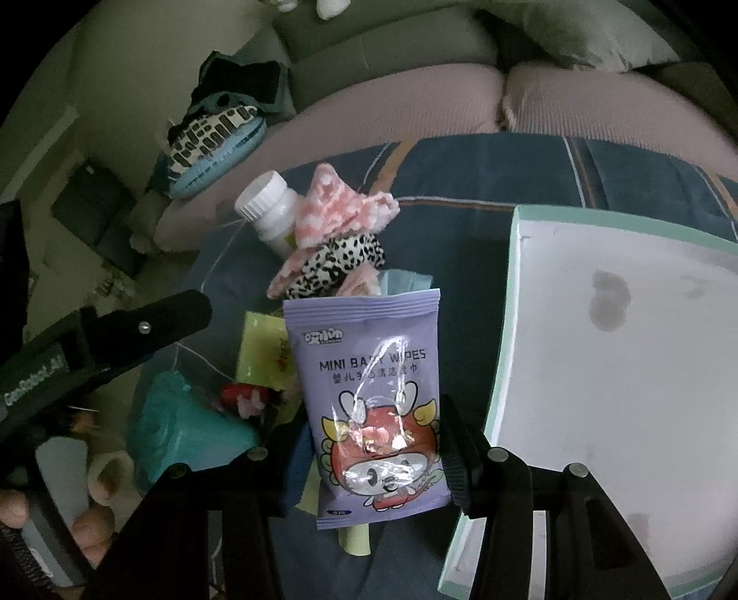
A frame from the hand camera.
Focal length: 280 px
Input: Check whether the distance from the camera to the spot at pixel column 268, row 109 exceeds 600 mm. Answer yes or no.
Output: Yes.
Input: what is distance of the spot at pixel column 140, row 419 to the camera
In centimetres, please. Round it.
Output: 16 cm.
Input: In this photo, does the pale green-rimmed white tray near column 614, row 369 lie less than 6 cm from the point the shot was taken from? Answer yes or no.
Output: No.
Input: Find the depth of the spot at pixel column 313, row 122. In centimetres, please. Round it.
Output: 59 cm.
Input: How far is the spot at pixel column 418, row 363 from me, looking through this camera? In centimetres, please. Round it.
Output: 10 cm.
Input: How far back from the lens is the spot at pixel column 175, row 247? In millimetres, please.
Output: 1003 mm.
